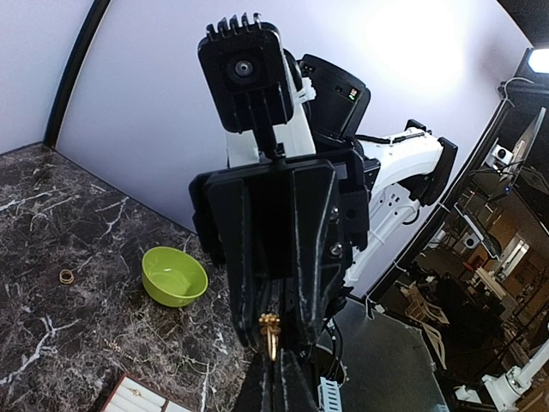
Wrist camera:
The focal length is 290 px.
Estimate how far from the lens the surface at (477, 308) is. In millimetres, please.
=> ~2607 millimetres
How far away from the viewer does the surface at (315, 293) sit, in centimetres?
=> ~10.8 centimetres
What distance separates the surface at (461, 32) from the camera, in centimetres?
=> ~50.7 centimetres
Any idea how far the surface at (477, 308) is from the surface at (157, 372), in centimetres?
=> ~352.2 centimetres
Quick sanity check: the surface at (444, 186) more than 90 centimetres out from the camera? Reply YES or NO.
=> NO
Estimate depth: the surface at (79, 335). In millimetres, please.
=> ~304 millimetres
